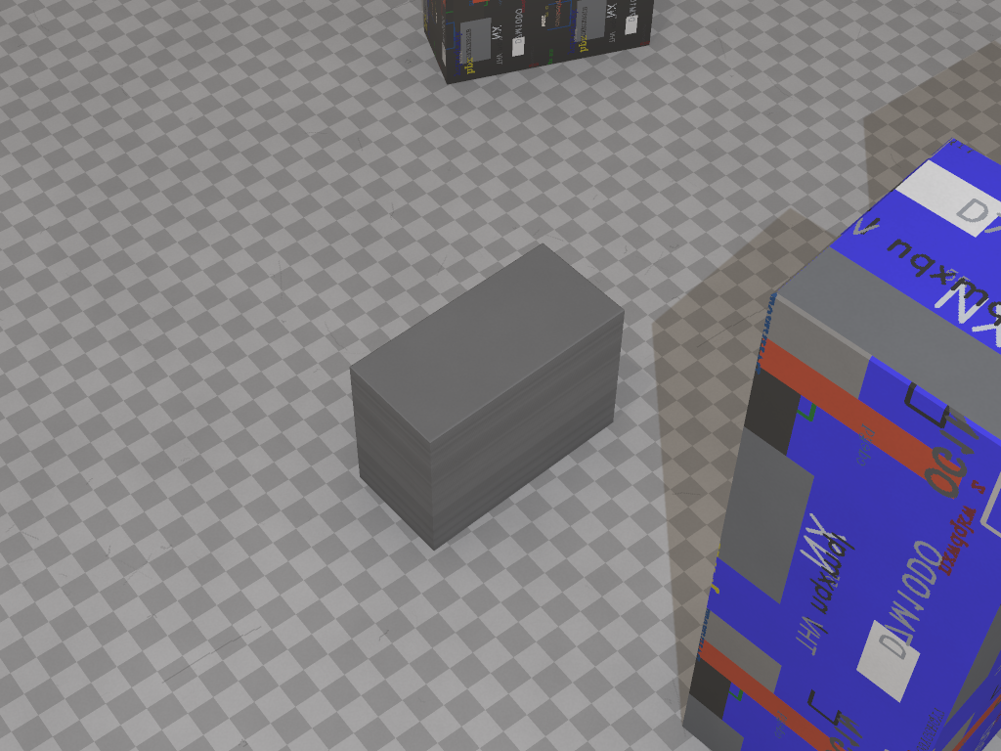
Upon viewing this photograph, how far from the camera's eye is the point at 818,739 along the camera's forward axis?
46.8 centimetres

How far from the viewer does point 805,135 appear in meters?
0.698

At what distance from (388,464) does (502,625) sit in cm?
6.5

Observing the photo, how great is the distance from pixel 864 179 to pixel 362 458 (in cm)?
24.9

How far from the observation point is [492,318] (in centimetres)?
55.0

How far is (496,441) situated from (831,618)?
15.4cm

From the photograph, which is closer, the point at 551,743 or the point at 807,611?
the point at 807,611

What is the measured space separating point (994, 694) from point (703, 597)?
0.387ft

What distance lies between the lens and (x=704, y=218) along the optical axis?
0.667 m

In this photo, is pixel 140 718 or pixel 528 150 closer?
pixel 140 718

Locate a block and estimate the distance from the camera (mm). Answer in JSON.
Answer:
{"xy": [486, 393], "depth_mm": 531}

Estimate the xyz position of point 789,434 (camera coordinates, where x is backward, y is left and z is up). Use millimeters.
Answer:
(-393, -68, -14)

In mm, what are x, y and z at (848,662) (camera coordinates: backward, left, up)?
(-433, -90, -74)

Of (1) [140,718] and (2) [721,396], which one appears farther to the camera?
(2) [721,396]

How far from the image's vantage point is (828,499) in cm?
39.7

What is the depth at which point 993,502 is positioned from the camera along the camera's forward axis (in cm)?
35.4

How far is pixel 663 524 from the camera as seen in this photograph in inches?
22.63

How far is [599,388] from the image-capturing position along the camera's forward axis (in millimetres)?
577
